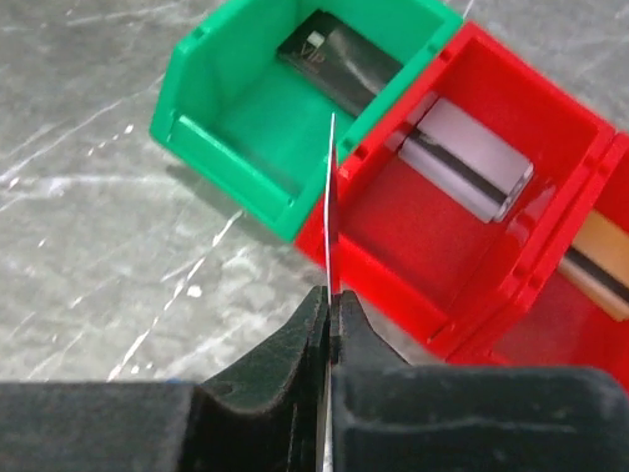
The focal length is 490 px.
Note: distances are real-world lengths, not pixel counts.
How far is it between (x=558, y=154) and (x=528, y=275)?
4.70 inches

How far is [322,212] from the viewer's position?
298 millimetres

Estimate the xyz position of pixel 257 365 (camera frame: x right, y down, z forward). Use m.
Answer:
(-0.010, 0.024, 0.090)

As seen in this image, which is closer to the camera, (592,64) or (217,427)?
(217,427)

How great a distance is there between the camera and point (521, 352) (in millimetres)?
331

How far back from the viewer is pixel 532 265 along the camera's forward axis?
267 mm

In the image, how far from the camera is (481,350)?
0.282m

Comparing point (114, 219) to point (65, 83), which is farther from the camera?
point (65, 83)

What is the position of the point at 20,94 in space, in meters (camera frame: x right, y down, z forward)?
(-0.210, -0.101, 0.366)

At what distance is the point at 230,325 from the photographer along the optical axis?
0.328 meters

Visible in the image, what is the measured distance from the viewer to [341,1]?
363 mm

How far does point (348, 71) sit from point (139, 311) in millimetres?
227

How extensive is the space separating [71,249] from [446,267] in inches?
10.03

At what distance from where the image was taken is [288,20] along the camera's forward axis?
0.362 meters

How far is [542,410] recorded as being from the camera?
0.102ft

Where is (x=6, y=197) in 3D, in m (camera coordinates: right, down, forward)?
(-0.206, -0.025, 0.344)

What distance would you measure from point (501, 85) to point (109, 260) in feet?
0.943

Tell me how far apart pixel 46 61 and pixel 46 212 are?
4.66 inches

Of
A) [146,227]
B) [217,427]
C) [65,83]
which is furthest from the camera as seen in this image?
[65,83]

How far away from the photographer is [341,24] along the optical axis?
0.380 meters

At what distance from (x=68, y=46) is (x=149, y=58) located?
0.059m

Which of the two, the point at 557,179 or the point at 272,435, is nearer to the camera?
the point at 272,435

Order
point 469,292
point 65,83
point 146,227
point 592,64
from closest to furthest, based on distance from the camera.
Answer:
point 469,292, point 146,227, point 65,83, point 592,64
